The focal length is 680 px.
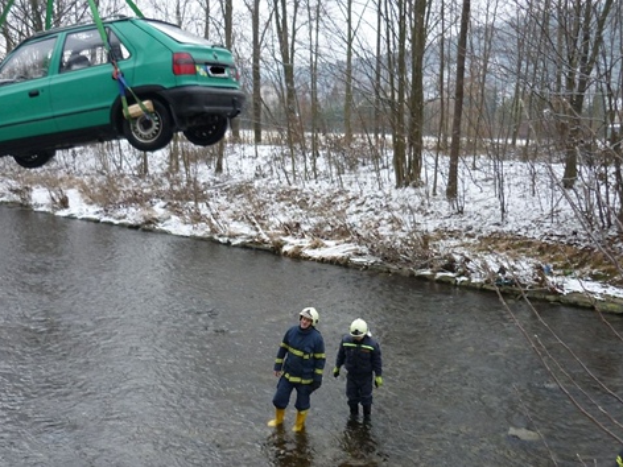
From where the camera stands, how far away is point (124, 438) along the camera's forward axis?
27.8 feet

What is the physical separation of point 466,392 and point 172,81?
7.38 m

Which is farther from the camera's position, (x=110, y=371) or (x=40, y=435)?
(x=110, y=371)

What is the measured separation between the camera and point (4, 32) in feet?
13.1

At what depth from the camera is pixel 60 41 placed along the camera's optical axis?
3634mm

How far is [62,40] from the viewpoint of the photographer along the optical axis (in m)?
3.62

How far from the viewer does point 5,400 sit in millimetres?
9424

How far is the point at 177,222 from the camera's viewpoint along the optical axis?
20137 mm

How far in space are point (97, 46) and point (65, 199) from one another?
19.4m

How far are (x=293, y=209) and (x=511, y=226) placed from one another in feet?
20.6

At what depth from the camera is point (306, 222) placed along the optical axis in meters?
18.3

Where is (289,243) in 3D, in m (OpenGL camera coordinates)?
(-0.56, -0.25, -17.35)

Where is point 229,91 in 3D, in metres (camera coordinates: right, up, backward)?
(-0.47, 0.80, -3.80)

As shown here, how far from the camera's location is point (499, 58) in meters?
17.4

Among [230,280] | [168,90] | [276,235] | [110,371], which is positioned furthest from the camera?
[276,235]

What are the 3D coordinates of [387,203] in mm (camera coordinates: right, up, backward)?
(1981, 776, -17753)

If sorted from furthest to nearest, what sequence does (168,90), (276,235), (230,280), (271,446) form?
(276,235), (230,280), (271,446), (168,90)

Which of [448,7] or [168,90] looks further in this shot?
[448,7]

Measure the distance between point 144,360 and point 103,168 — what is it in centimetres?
1037

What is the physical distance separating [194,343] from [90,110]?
326 inches

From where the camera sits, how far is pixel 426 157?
65.2 feet

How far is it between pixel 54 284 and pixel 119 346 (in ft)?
14.6

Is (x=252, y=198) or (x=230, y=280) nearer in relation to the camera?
(x=230, y=280)
